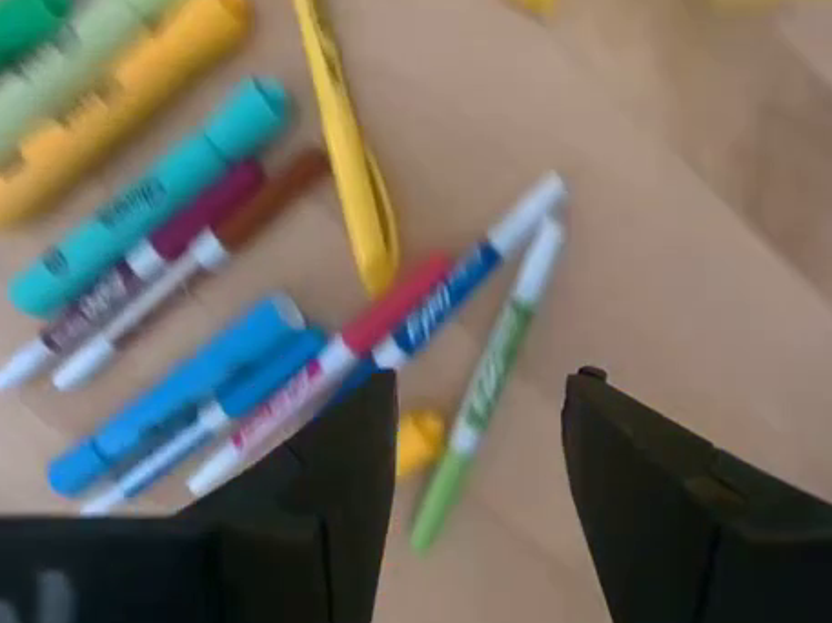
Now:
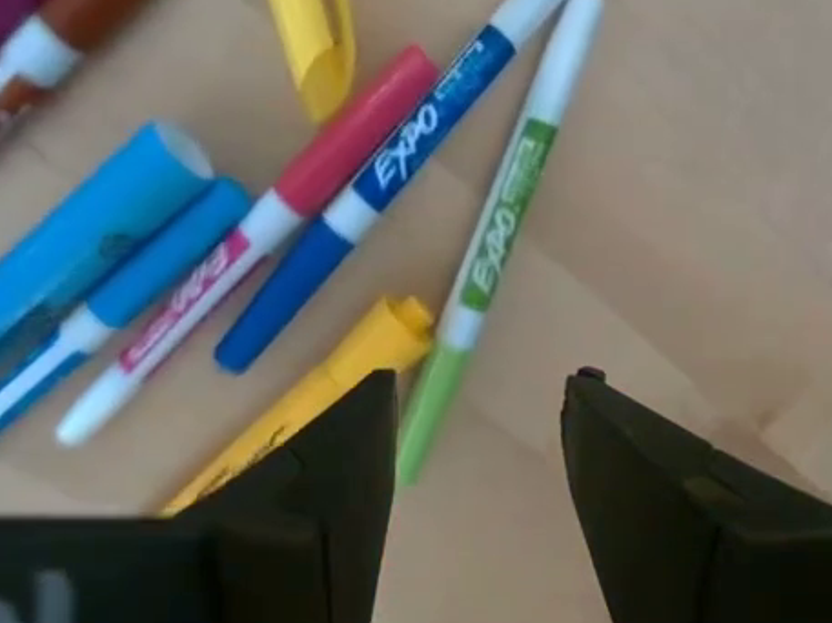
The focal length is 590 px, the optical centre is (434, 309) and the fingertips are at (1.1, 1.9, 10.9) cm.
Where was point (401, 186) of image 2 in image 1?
[424, 339]
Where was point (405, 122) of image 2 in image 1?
[428, 298]
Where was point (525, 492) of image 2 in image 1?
[517, 569]
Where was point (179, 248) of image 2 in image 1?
[278, 370]
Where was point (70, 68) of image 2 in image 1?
[224, 261]
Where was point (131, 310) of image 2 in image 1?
[245, 408]
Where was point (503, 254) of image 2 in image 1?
[496, 390]
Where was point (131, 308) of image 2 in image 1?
[245, 406]
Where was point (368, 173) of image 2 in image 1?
[403, 330]
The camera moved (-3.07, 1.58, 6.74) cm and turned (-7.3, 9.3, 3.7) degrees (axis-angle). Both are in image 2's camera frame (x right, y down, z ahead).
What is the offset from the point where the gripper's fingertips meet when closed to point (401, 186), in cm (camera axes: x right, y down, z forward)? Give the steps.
Same point in image 1: (424, 339)
Lens distortion: small
With the camera's turn undone = (424, 339) rotated by (7.3, -9.3, -3.7) degrees = (326, 267)
Disparity in y = 267 - 186 = 81 px
Pixels from centre = 267 - 309 = -42 px
Depth = (focal length * move down - pixels from centre * move ahead) / disparity = (590 * 1.58 - (-42) * 6.74) / 81 = (932.2 - (-283.08)) / 81 = 1215.28 / 81 = 15.0 cm
Right of the camera = (x - centre x) * depth / focal length = (401 - 434) * 15.0 / 590 = -0.8 cm
Down from the camera = (y - centre y) * depth / focal length = (186 - 309) * 15.0 / 590 = -3.1 cm
Offset = (right, down, depth) - fingertips = (-0.8, -3.1, 15.0) - (1.1, 1.9, 10.9) = (-1.9, -5.0, 4.1) cm
Between the fingers? no
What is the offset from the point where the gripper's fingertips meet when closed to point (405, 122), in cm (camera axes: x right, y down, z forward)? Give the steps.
Same point in image 1: (428, 298)
Lens distortion: small
With the camera's turn undone = (428, 298) rotated by (7.3, -9.3, -3.7) degrees = (327, 225)
Disparity in y = 225 - 122 = 103 px
Pixels from centre = 225 - 309 = -84 px
Depth = (focal length * move down - pixels from centre * move ahead) / disparity = (590 * 1.58 - (-84) * 6.74) / 103 = (932.2 - (-566.16)) / 103 = 1498.36 / 103 = 14.5 cm
Right of the camera = (x - centre x) * depth / focal length = (405 - 434) * 14.5 / 590 = -0.7 cm
Down from the camera = (y - centre y) * depth / focal length = (122 - 309) * 14.5 / 590 = -4.6 cm
Offset = (right, down, depth) - fingertips = (-0.7, -4.6, 14.5) - (1.1, 1.9, 10.9) = (-1.8, -6.5, 3.6) cm
Between the fingers? no
